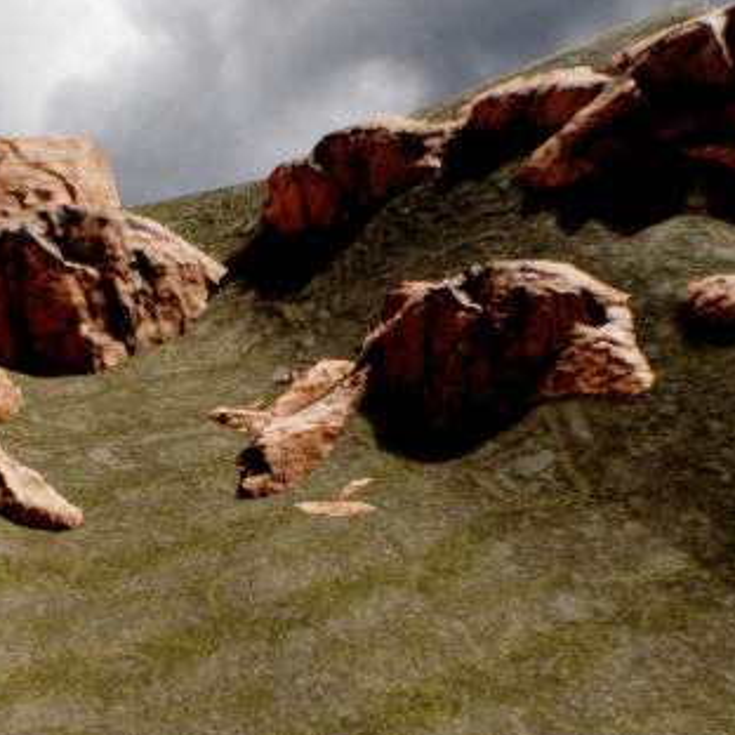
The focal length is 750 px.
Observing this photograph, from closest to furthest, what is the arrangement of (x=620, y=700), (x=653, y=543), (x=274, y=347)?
(x=620, y=700) → (x=653, y=543) → (x=274, y=347)

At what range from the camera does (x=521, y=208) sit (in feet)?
80.6

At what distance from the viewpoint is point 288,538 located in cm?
1574

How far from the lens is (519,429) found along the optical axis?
17573 mm

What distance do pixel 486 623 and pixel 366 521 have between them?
3934mm

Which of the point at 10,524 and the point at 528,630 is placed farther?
the point at 10,524

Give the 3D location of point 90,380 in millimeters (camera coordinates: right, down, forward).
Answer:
(-9259, 464, 24380)

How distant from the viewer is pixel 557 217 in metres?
23.2

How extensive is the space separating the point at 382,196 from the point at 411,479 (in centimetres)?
1581

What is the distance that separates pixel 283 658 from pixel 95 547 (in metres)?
5.67

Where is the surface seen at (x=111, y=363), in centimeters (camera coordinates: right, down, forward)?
(-892, -8, 2557)

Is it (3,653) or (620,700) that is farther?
(3,653)

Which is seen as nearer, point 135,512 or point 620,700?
point 620,700

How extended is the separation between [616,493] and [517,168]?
14.3 metres

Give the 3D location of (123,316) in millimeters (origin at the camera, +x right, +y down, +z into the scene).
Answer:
(-8728, -1740, 26456)

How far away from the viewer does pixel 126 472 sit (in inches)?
734

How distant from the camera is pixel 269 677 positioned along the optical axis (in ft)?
39.4

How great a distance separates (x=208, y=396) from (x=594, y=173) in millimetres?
13110

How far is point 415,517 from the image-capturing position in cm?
1595

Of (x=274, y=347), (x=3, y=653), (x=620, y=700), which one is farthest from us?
(x=274, y=347)

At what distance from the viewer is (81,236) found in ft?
90.4

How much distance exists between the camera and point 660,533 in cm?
1427

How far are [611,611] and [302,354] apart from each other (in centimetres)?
1372
